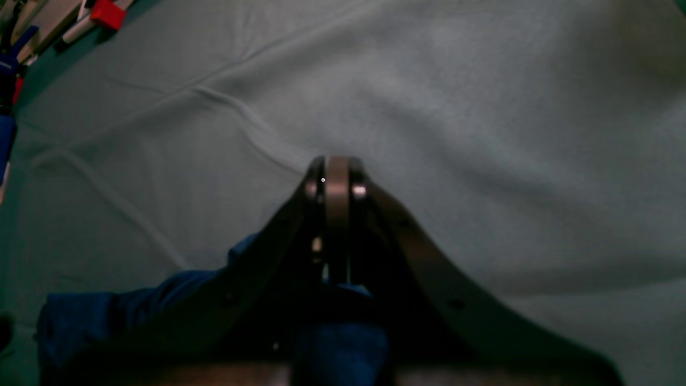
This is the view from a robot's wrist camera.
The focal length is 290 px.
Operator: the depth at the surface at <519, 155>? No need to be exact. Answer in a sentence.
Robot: I'd say 172 mm.
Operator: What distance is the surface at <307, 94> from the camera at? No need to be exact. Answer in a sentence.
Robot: It's roughly 248 mm from the lens.
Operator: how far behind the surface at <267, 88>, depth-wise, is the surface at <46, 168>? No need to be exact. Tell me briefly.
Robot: Around 129 mm deeper.
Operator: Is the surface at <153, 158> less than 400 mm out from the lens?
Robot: Yes.
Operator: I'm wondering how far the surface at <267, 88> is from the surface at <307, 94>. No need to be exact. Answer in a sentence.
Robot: I get 45 mm.
